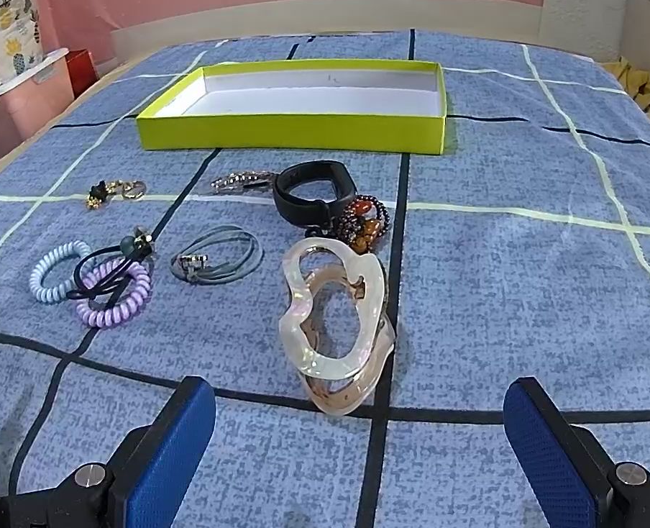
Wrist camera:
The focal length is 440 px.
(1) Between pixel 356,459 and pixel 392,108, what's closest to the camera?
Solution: pixel 356,459
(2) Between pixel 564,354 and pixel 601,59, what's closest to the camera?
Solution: pixel 564,354
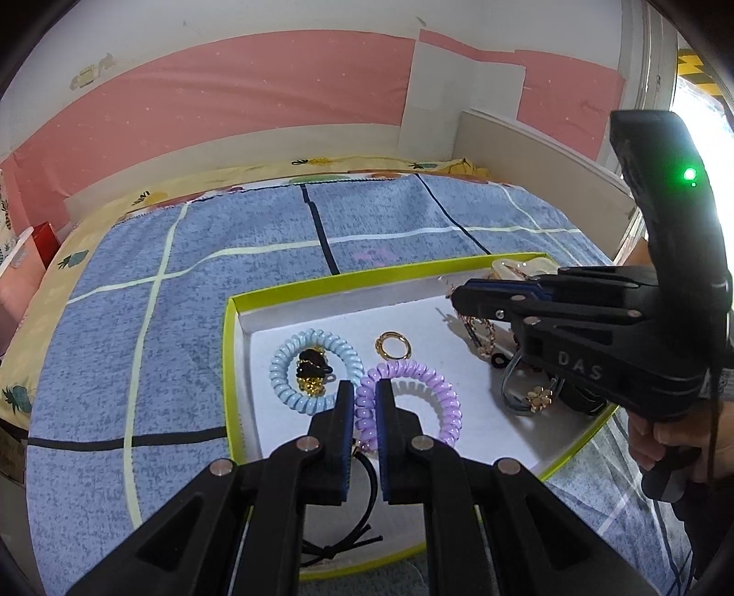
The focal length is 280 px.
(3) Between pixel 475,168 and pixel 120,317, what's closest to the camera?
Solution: pixel 120,317
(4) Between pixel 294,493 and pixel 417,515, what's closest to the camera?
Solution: pixel 294,493
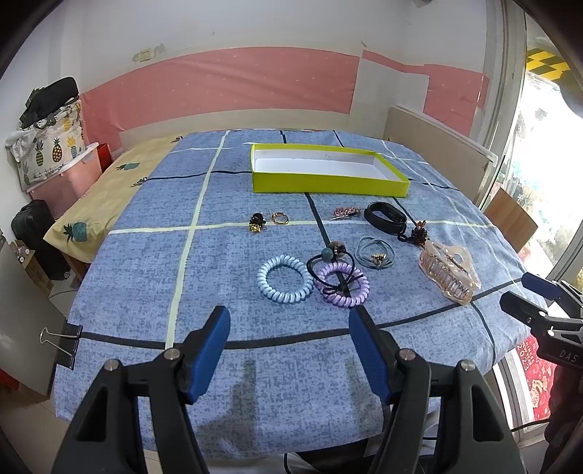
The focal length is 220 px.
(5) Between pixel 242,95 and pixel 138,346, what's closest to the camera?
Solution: pixel 138,346
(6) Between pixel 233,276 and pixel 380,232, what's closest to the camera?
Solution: pixel 233,276
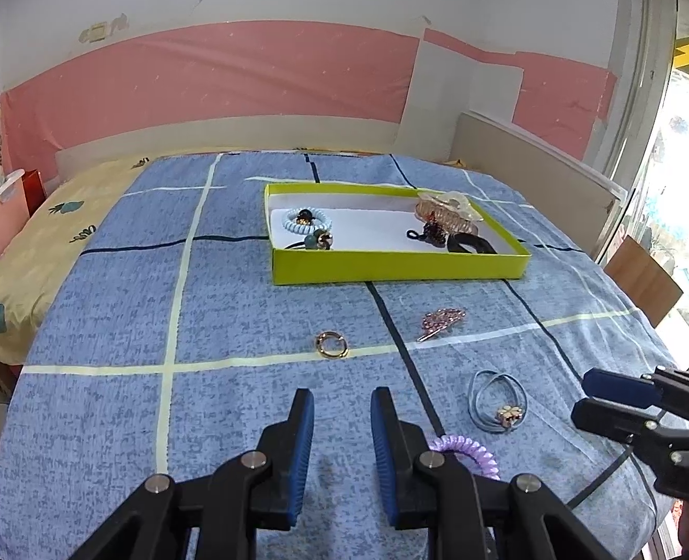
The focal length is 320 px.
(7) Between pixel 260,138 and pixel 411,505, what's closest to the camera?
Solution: pixel 411,505
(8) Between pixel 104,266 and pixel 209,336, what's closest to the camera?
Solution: pixel 209,336
